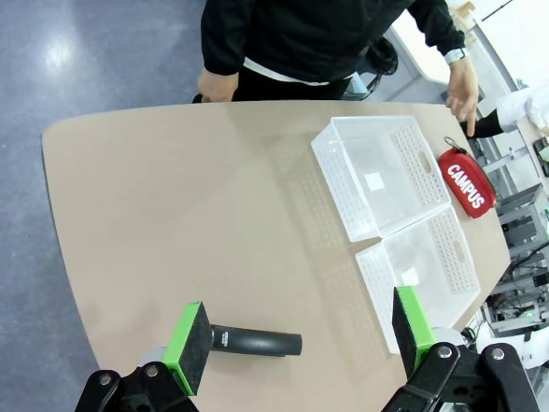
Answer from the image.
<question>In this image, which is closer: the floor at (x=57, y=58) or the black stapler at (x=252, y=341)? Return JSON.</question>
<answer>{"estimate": "black stapler"}</answer>
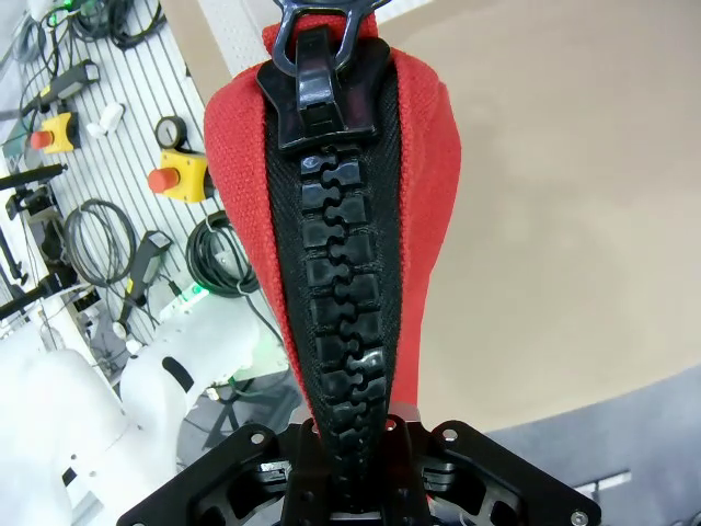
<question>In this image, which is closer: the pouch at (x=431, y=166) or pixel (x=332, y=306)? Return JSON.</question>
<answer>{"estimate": "pixel (x=332, y=306)"}</answer>
